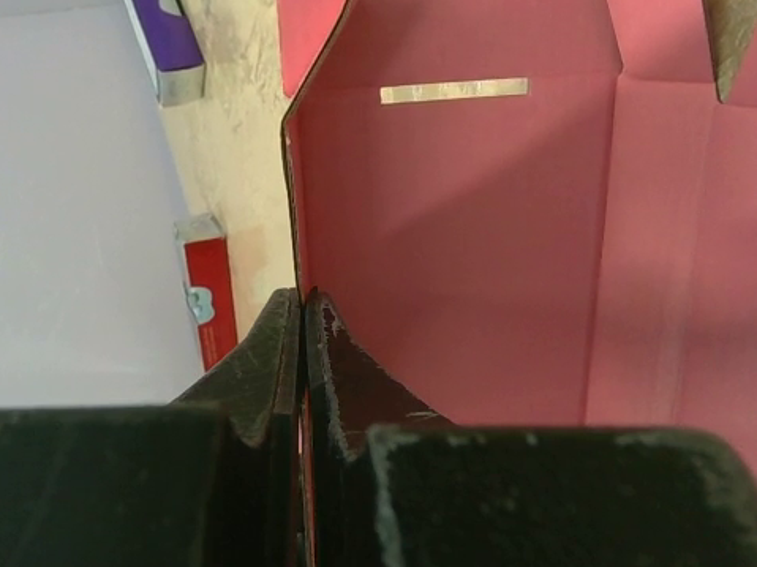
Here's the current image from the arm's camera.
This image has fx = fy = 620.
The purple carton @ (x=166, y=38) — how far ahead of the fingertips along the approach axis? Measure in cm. About 37.4 cm
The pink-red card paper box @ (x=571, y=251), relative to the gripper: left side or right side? Right
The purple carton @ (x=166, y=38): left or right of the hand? Left
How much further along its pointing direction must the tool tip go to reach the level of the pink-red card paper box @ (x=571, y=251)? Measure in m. About 0.009 m
